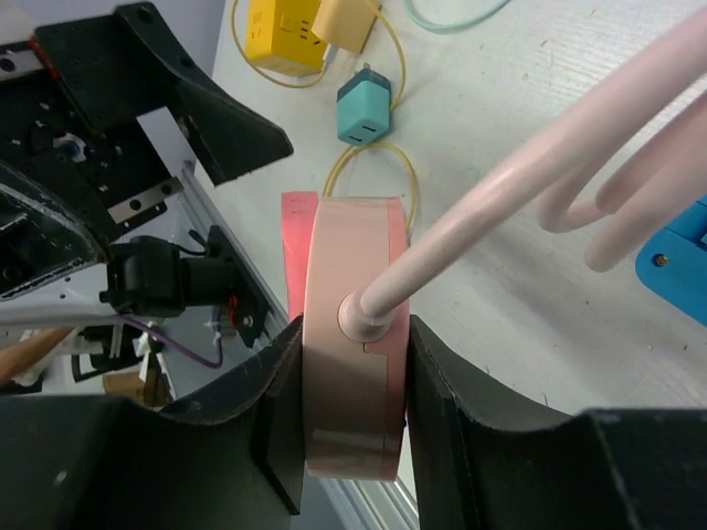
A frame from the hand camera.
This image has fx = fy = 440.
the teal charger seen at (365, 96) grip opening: 1.7 in
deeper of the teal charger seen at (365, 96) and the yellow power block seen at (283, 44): The yellow power block
